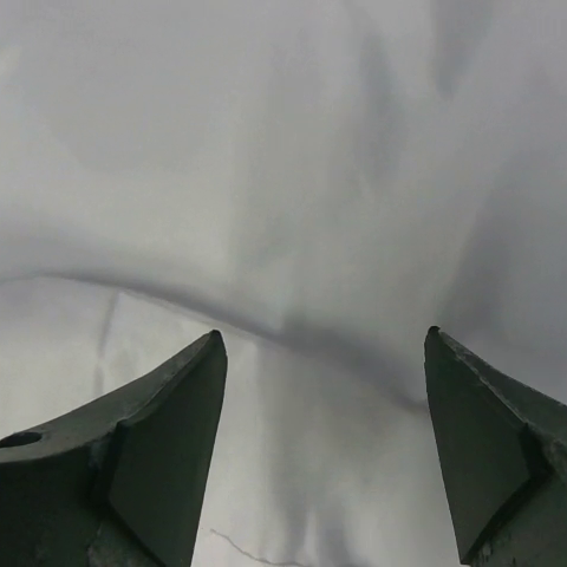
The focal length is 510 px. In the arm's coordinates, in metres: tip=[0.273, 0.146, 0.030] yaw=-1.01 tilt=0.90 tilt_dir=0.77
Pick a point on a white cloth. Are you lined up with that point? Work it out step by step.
White cloth: pixel (315, 176)
Where the gripper would land if lowered straight down: (337, 336)
Gap right in the picture ≈ -0.008 m
Gap up in the picture ≈ 0.052 m
Picture right, in the arm's axes = (cos(yaw), sin(yaw)) = (cos(-1.01), sin(-1.01)) = (0.532, -0.847)
Picture up, in the arm's axes = (-sin(yaw), cos(yaw)) = (0.847, 0.532)
Move = gap right × picture right + gap up × picture up = -0.008 × (0.532, -0.847) + 0.052 × (0.847, 0.532) = (0.040, 0.034) m
Target = tip + move = (0.273, 0.146) + (0.040, 0.034) = (0.313, 0.180) m
Distance to move = √(0.040² + 0.034²) = 0.052 m
Lined up (within 0.02 m)? 0.052 ≥ 0.02, so no
